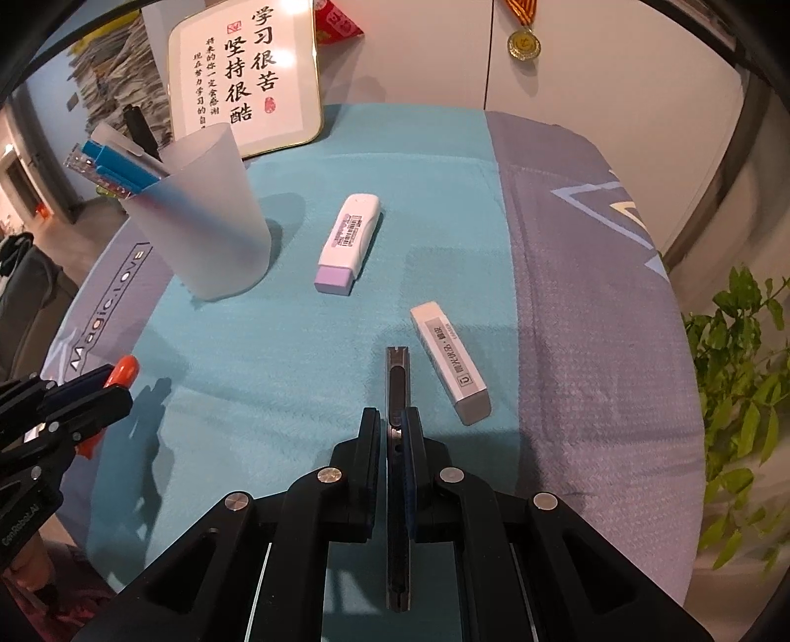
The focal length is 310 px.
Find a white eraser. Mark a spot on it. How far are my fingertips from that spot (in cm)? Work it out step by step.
Where the fingertips would meet: pixel (394, 421), depth ≈ 12.9 cm
White eraser: pixel (467, 391), depth ≈ 13.1 cm
Forward = object depth - fingertip depth = 13.1 - 12.9 = 0.2 cm
Right of the fingertips ≈ 3.2 cm
Down from the fingertips ≈ -1.3 cm
Distance = sqrt(forward^2 + right^2 + down^2) = sqrt(0.2^2 + 3.2^2 + (-1.3)^2) = 3.5 cm
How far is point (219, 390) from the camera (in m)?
0.145
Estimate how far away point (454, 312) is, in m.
0.164
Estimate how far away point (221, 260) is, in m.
0.152
